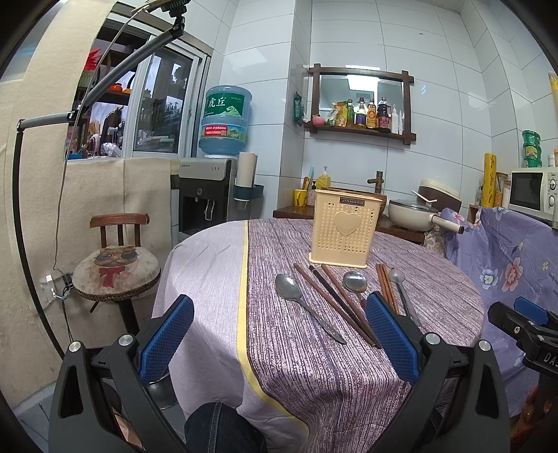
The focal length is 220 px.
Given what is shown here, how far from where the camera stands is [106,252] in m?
0.590

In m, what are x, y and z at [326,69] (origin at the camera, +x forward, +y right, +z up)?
(1.188, 0.343, 1.198)

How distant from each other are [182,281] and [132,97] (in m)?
0.947

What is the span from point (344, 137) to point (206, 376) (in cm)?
148.1

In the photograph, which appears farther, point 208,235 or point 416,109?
point 416,109

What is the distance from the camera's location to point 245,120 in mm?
1011

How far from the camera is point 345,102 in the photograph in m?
1.179

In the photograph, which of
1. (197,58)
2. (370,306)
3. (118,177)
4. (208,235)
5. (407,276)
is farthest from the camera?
(197,58)

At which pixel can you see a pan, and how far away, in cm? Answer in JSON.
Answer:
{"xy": [413, 216], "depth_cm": 86.0}

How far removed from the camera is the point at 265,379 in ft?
0.607

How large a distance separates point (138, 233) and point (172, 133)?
0.644 m

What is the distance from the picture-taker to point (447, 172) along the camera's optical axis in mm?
1089

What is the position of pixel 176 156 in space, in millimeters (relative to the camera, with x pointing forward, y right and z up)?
(1049, -579, 433)

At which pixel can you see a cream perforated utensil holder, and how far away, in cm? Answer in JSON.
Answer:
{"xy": [344, 231], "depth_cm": 42.9}

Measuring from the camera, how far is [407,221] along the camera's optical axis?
0.890 meters

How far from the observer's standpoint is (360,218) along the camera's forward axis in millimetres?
417

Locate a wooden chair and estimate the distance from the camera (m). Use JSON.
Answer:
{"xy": [116, 268], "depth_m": 0.504}

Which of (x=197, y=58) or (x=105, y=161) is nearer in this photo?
(x=105, y=161)

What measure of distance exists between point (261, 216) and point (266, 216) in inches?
1.12

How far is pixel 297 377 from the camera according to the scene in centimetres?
17.6
